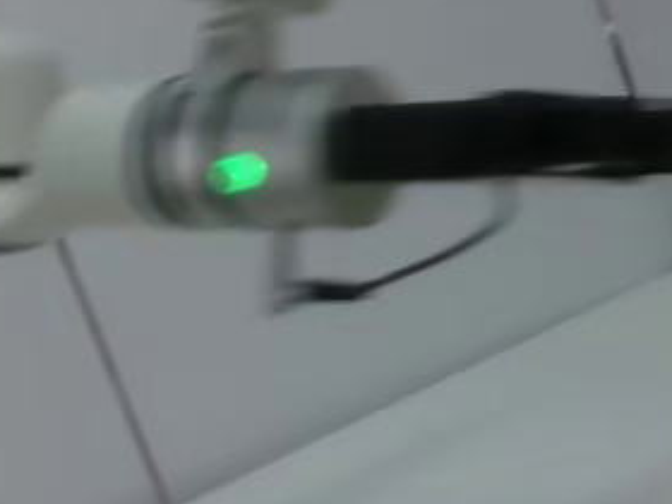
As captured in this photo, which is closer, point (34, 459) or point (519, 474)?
point (519, 474)

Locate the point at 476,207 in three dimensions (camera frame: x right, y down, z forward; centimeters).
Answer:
(9.9, -3.1, 101.9)

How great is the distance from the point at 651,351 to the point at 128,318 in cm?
34.0

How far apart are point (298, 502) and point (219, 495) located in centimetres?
9.8

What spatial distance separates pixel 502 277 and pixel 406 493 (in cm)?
26.3

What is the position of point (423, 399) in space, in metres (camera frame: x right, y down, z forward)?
(0.059, 0.100, 0.983)

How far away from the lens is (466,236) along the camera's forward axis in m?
1.017

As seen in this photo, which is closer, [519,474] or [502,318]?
[519,474]

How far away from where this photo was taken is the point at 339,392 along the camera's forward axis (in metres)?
1.007

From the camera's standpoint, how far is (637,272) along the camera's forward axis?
104.8cm

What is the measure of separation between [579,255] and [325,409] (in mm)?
213

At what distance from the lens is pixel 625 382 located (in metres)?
0.841

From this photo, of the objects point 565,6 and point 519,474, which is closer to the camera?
point 519,474

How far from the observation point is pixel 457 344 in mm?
1023

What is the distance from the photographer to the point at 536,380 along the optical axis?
0.921 meters

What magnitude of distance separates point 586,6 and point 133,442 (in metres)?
0.433

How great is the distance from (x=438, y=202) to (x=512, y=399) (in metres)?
0.174

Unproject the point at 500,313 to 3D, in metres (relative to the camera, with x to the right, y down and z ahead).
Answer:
(0.117, 0.044, 1.028)

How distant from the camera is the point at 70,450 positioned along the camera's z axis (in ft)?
3.167

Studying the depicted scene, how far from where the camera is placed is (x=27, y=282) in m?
0.948

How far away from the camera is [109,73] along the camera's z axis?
3.077ft
